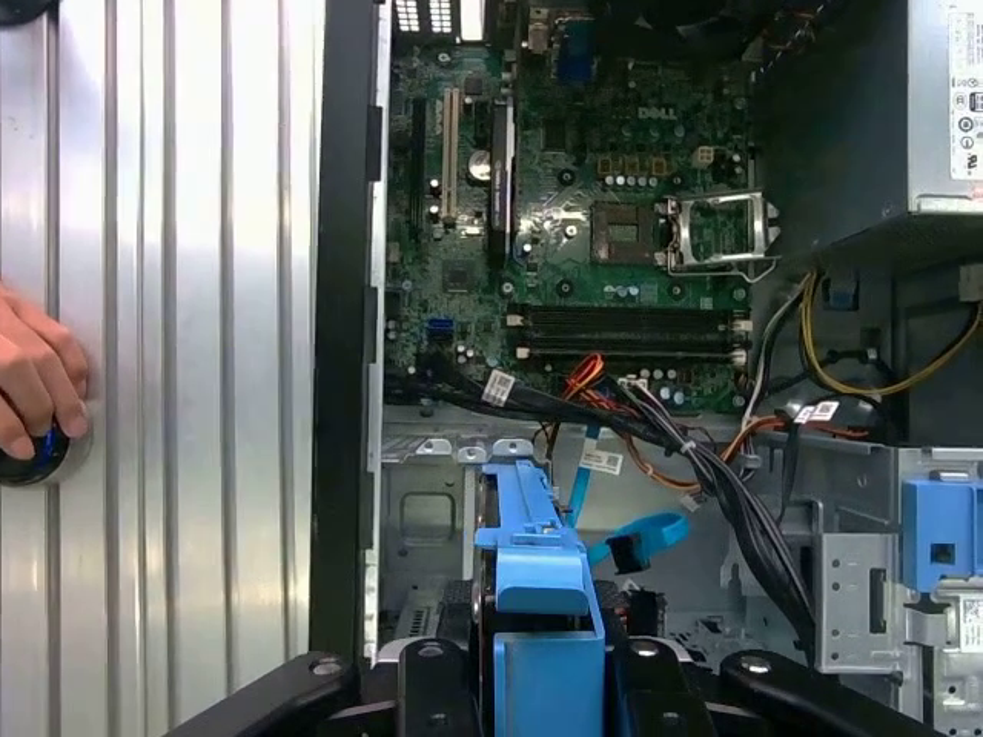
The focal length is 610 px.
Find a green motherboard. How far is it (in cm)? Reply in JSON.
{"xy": [533, 175], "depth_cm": 41.0}
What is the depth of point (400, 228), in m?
0.41
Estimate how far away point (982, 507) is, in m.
0.25
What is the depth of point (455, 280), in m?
0.40
